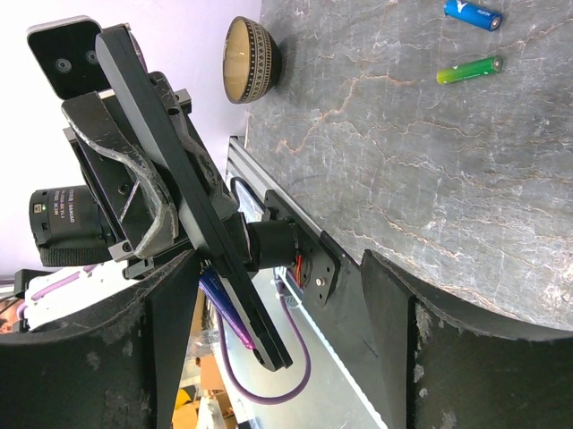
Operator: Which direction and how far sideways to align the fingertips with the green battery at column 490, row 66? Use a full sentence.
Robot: Seen from the wrist camera, the green battery at column 490, row 66 is offset from the fingertips by 13.4 cm right.
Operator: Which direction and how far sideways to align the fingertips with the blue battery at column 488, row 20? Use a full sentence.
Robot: Seen from the wrist camera, the blue battery at column 488, row 20 is offset from the fingertips by 13.2 cm right.
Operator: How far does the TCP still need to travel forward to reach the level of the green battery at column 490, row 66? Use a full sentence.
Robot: The axial distance from the jaws to the green battery at column 490, row 66 is 13.0 cm.
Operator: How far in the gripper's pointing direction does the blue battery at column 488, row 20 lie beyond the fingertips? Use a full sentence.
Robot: Only counting the approach direction, the blue battery at column 488, row 20 is forward of the fingertip plane by 15.1 cm.
